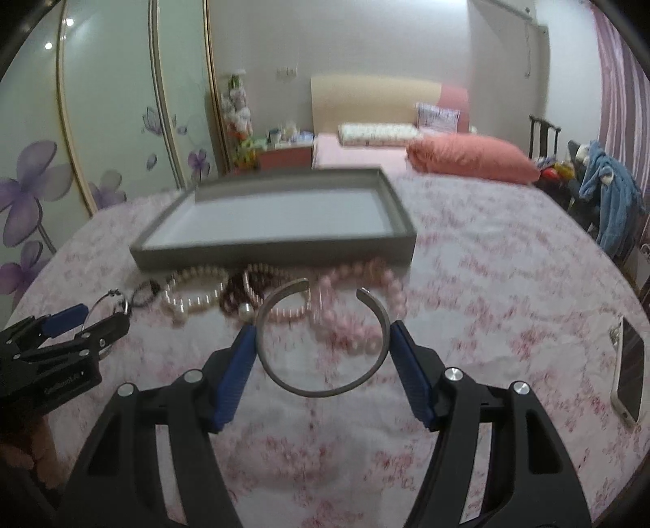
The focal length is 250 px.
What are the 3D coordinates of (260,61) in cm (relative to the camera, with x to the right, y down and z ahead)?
(-56.0, -179.0, 160.0)

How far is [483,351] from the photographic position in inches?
6.09

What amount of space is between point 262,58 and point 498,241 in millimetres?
2343

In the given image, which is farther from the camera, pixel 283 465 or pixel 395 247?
pixel 395 247

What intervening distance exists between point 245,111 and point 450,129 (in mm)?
1812

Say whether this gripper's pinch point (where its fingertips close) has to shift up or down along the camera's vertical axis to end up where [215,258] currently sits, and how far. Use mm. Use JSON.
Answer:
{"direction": "up", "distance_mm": 43}

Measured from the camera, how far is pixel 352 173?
1.255ft

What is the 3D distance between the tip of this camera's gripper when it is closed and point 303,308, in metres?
0.077

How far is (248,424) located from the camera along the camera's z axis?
130 millimetres

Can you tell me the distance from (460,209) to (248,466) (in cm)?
39.0

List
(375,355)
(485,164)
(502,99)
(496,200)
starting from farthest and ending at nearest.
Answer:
(502,99)
(485,164)
(496,200)
(375,355)

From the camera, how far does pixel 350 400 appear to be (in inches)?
5.60

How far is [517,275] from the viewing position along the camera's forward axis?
21.3 centimetres

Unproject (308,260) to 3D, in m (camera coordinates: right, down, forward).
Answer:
(-0.014, -0.004, 0.239)

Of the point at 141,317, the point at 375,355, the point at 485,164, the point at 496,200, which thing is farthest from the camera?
the point at 485,164

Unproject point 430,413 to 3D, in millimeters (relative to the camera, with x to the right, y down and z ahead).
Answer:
(32, 45, 61)

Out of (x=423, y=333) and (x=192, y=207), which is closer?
(x=423, y=333)

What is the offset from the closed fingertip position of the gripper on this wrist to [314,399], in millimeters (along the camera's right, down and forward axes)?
(-7, 50, 15)

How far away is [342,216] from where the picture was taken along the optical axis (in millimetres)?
318

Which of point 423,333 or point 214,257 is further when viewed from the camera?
point 214,257

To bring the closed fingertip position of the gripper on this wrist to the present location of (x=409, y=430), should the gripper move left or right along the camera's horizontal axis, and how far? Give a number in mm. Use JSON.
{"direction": "right", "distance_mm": 51}

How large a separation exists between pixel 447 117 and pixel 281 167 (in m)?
1.558

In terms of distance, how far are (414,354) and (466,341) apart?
114mm

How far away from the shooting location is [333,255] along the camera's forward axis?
0.234 meters

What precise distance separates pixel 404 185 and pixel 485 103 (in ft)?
8.190

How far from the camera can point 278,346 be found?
0.177m

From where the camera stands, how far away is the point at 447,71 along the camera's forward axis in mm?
1588
